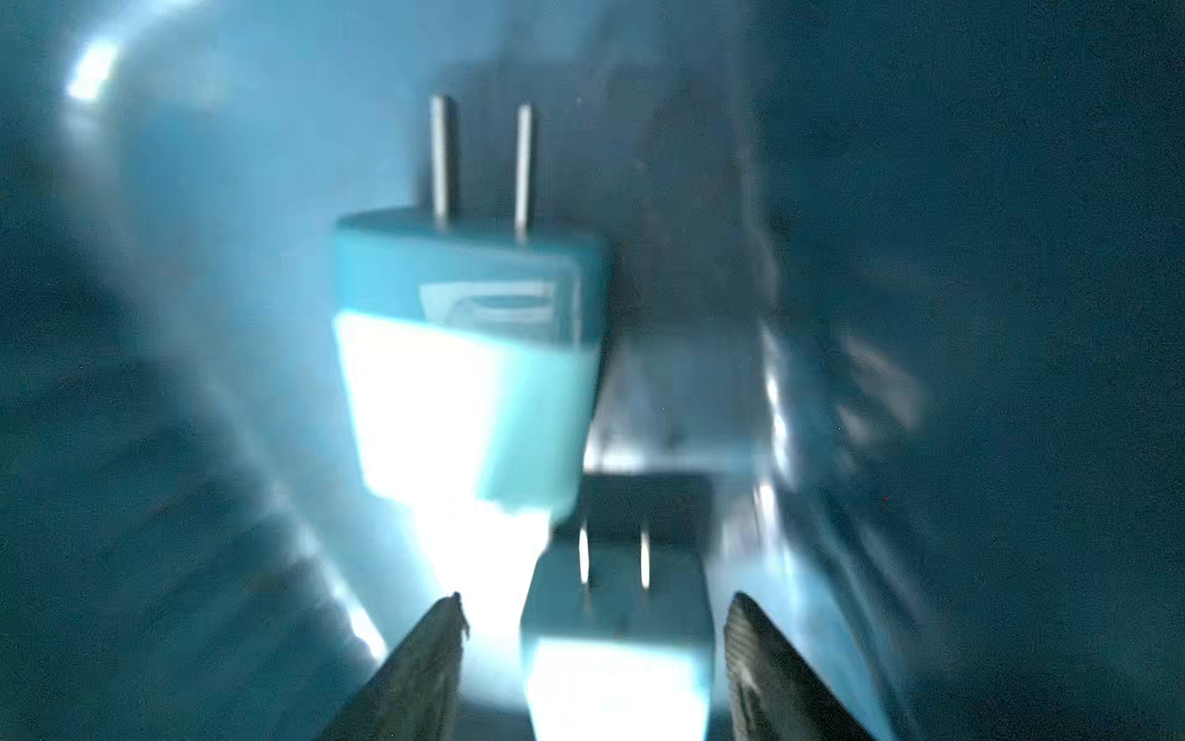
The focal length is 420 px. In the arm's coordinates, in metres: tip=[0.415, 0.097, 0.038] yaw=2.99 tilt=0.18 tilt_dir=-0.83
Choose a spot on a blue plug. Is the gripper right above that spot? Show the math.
Blue plug: at (615, 640)
Spot straight below the gripper: (589, 613)
Error right in the picture ≈ 0.007 m
Error up in the picture ≈ 0.003 m
Picture right, in the arm's axes = (cos(yaw), sin(yaw)) = (cos(2.99), sin(2.99)) = (-0.989, 0.151)
Picture up, in the arm's axes = (-sin(yaw), cos(yaw)) = (-0.151, -0.989)
Move = error right · picture right + error up · picture up = 0.007 · (-0.989, 0.151) + 0.003 · (-0.151, -0.989) = (-0.007, -0.002) m
New position = tip + move = (0.415, 0.097) + (-0.007, -0.002) = (0.408, 0.095) m
Length of the move = √((-0.007)² + (-0.002)²) = 0.007 m
Lined up (within 0.02 m)? 0.007 < 0.02, so yes
